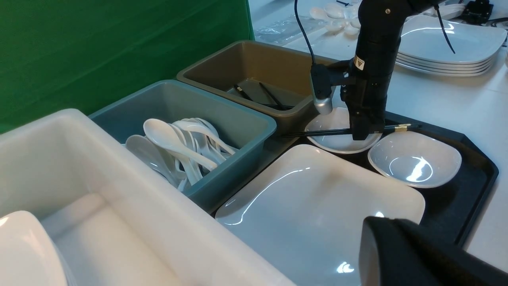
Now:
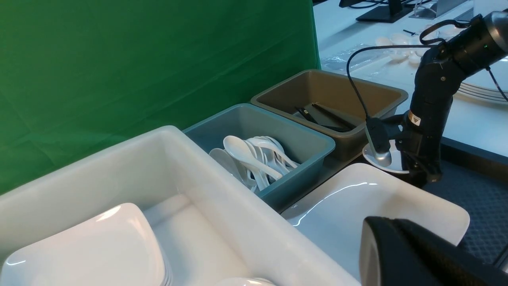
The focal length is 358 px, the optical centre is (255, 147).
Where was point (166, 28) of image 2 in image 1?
out of view
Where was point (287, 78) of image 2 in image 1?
[217, 50]
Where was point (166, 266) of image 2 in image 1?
out of view
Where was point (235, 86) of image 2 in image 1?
[156, 59]
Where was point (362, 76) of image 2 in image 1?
[298, 49]
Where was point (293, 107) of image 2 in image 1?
[227, 83]
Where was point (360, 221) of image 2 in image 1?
[308, 211]
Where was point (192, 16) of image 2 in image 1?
out of view
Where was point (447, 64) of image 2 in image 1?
moved
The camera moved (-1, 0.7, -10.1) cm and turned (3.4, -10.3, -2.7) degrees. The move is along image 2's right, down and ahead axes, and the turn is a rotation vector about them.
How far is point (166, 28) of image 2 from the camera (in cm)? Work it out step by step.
In image 1: out of view, so can't triangulate
Depth ≈ 69.5 cm
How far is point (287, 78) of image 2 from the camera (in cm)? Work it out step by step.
In image 1: (217, 50)
Lens distortion: small
Without the rotation = (217, 50) rotated by (-3.4, 10.3, 2.7) degrees = (286, 73)
Shift in y = 73 - 78 = -5 px, too small to triangulate
Depth ≈ 97.6 cm
